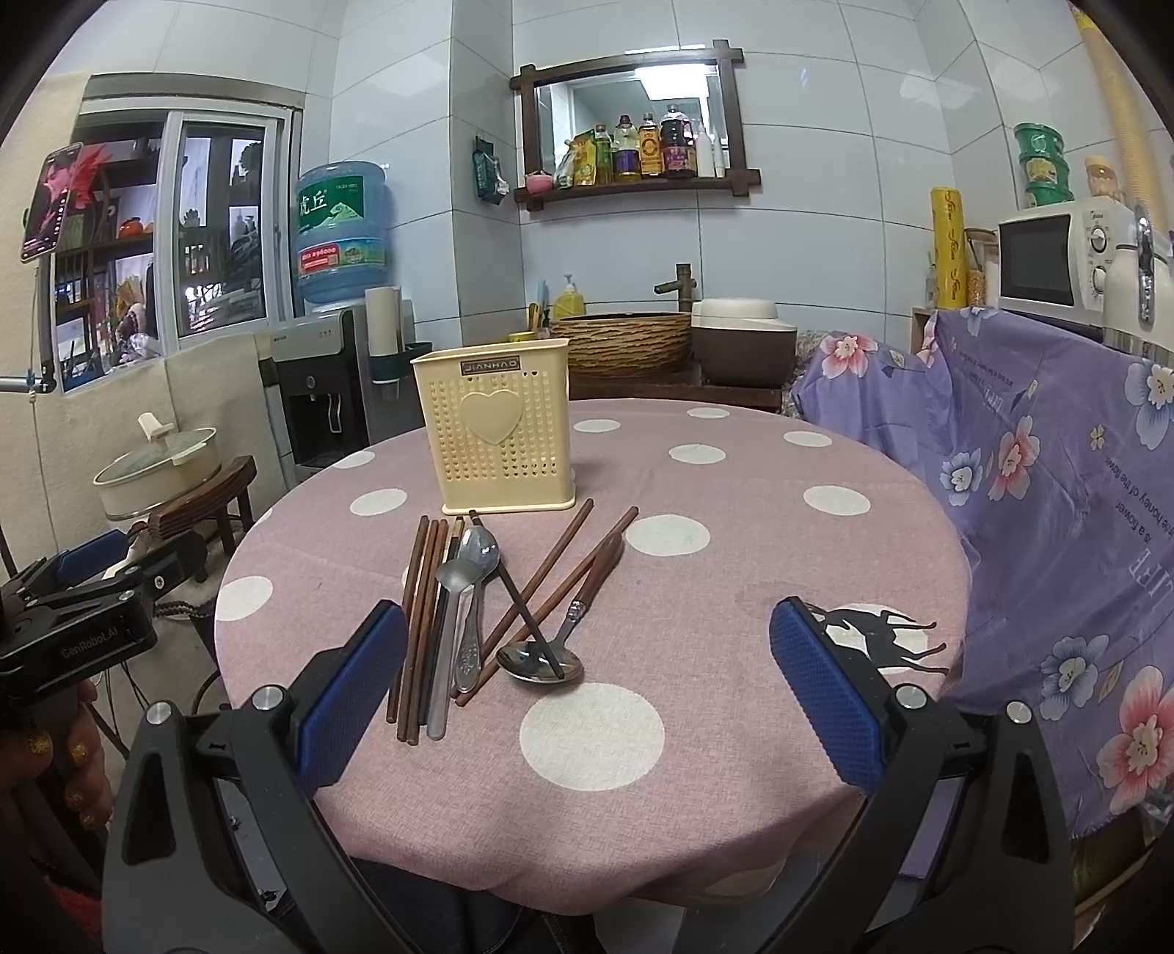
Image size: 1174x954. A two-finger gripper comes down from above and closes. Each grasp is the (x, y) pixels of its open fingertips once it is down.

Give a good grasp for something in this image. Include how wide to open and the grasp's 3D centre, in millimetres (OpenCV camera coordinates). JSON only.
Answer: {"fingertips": [[577, 574], [620, 580]], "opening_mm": 33, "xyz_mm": [7, 74, 319]}

